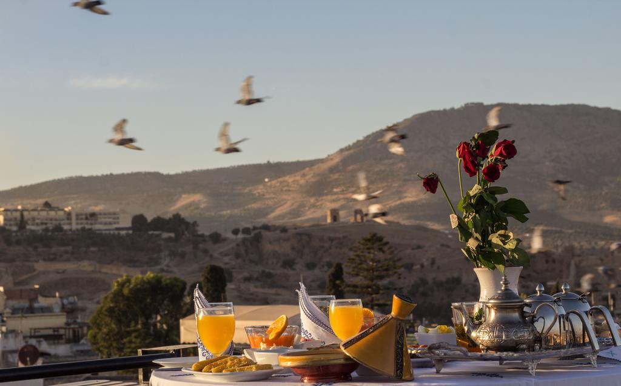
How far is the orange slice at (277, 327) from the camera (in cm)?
300.6
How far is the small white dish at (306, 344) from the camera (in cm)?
300.7
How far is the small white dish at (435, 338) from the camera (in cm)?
310.4
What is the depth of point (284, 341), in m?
3.037
